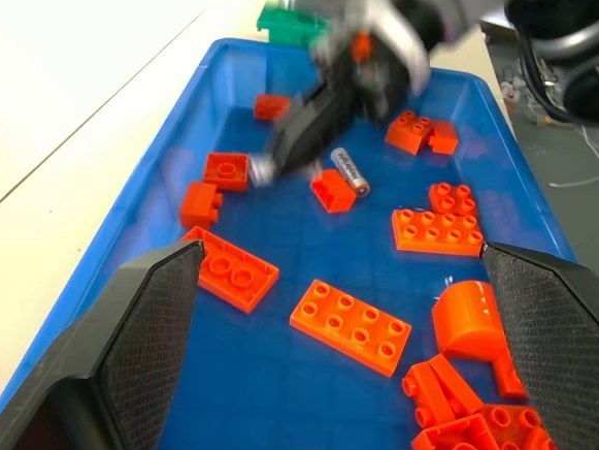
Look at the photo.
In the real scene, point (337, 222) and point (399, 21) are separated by 5.0 inches, point to point.
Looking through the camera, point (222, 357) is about 8.1 inches away.
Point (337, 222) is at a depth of 10.8 inches.
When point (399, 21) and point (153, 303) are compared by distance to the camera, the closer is point (153, 303).
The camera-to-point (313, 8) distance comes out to 8.9 inches.
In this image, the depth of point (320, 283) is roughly 8.9 inches.
